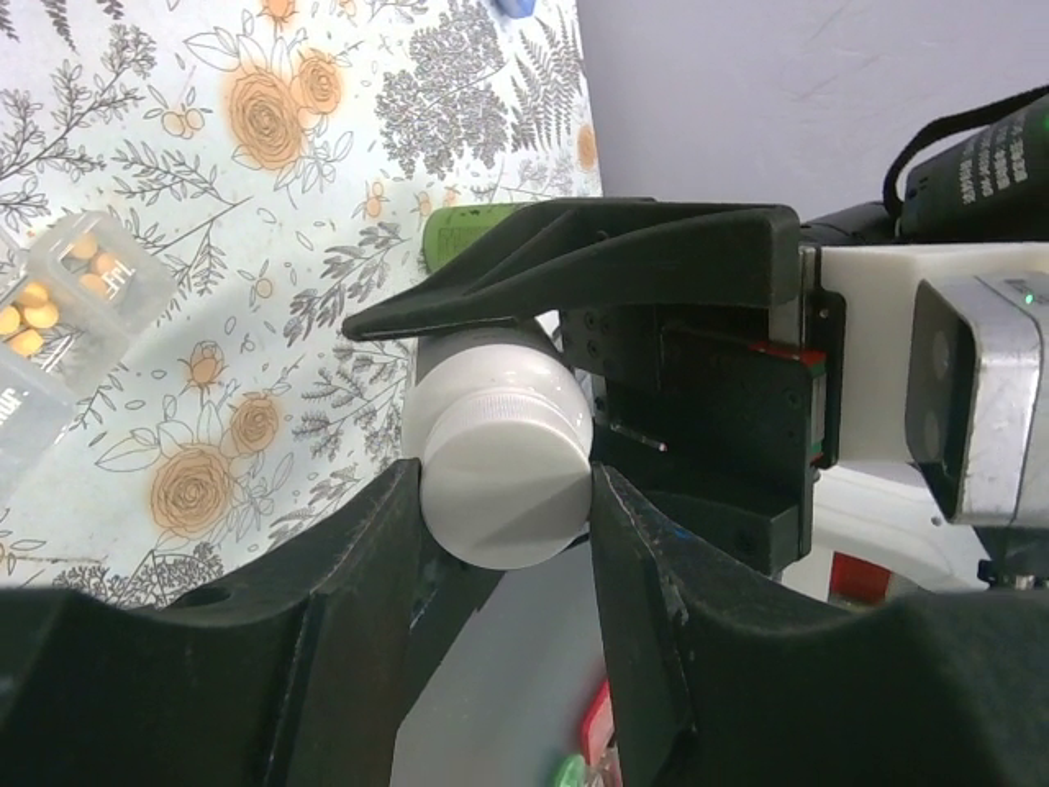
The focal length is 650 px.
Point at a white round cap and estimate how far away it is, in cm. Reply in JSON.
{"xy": [504, 492], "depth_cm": 14.1}
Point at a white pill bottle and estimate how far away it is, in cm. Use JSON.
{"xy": [497, 425], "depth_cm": 13.4}
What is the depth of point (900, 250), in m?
0.147
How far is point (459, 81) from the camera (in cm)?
41.8
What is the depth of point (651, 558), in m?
0.089
